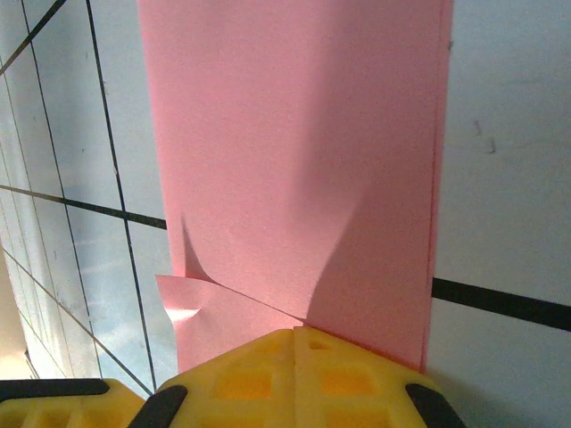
Let me know how far beyond the surface at (382, 182) the surface at (276, 226) sits along the viewing direction. Answer in inches. -> ~0.9 in
Verify: the surface at (334, 127) has smaller depth from the camera than the surface at (265, 231). Yes or no? -> yes
Tell me: the surface at (46, 321) or the surface at (82, 308), which is nearer the camera? -> the surface at (82, 308)
Where along the depth axis is the surface at (421, 239), counting from the camera? Answer in inches. -> ~2.6 in
How far is the surface at (46, 321) from the surface at (265, 231)? Answer in inches. -> ~15.8 in
distance the surface at (334, 127) and the surface at (382, 182)
Answer in inches. -> ~0.6 in
